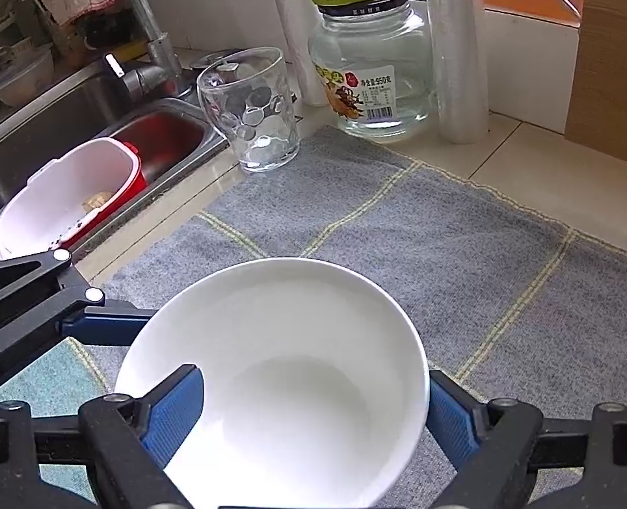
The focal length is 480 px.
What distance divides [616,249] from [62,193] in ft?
2.09

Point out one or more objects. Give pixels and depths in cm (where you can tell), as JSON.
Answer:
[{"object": "lidded jar", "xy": [373, 73], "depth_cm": 38.6}, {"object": "glass cup", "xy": [257, 111]}, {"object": "sink", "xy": [67, 130], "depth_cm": 88.9}]

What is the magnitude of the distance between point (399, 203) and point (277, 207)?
101 millimetres

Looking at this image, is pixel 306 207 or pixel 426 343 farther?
pixel 306 207

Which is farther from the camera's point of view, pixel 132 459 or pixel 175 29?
pixel 175 29

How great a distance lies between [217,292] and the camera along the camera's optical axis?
172 millimetres

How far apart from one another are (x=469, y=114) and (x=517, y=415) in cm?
35.8

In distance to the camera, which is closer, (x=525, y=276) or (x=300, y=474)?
(x=300, y=474)

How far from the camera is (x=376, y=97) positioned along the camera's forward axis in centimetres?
40.7

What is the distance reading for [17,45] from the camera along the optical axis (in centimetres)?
99.5

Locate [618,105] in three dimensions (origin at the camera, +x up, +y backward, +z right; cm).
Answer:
(10.1, -26.7, 20.5)

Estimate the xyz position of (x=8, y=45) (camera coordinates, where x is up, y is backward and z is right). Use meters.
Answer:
(0.584, -1.058, -0.841)

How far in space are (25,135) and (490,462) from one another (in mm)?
1022

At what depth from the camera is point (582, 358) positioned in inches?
9.77

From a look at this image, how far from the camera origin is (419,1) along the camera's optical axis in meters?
0.40

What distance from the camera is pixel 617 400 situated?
0.22 meters

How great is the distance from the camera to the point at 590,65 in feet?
0.89

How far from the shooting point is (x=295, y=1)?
1.434ft
